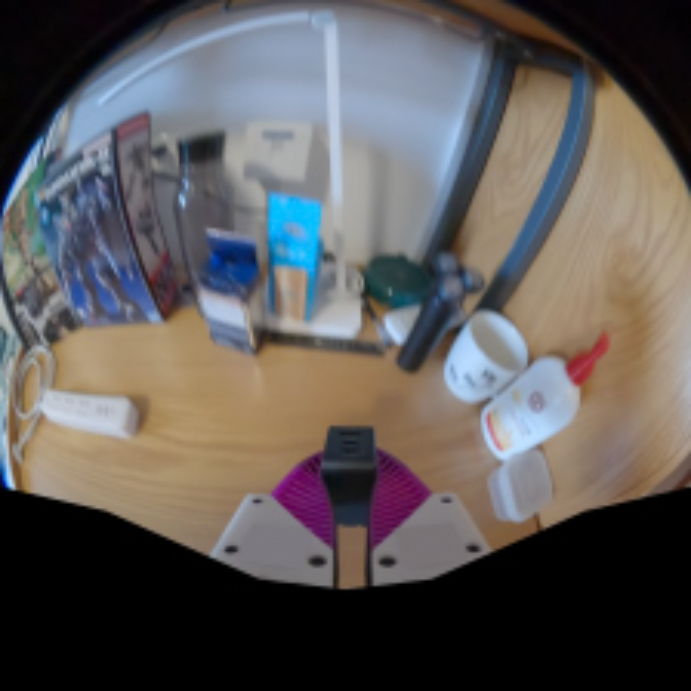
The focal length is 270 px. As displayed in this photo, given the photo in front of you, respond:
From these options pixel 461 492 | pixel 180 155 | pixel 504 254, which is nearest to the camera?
pixel 180 155

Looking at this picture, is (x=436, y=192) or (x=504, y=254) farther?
(x=436, y=192)

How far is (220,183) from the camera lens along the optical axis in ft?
0.732

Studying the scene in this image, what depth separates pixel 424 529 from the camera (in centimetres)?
7.4

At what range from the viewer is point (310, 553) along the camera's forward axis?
63 mm

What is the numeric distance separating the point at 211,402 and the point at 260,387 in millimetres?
63

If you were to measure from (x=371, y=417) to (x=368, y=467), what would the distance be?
7.76 inches

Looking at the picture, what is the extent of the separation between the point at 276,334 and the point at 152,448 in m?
0.219

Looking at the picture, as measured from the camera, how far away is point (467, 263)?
420 mm

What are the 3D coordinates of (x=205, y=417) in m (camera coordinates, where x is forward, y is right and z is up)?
(0.268, -0.159, -0.083)

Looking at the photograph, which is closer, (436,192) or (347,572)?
(347,572)

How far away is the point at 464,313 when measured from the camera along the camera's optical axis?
0.437m

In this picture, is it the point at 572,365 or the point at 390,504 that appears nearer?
the point at 390,504

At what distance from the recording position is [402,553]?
0.204 ft

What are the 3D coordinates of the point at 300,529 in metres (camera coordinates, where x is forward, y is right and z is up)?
(0.075, -0.015, -0.063)

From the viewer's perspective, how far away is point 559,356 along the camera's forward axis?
24.8 cm

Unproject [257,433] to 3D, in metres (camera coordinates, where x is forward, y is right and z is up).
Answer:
(0.271, -0.096, -0.096)

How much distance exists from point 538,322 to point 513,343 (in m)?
0.047

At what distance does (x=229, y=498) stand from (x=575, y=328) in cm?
41.7

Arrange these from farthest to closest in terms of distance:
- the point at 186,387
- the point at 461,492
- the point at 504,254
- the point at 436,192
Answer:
the point at 436,192 > the point at 504,254 > the point at 186,387 > the point at 461,492

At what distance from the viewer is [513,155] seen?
0.253m

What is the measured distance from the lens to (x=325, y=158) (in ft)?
1.110

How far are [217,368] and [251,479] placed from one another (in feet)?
0.472
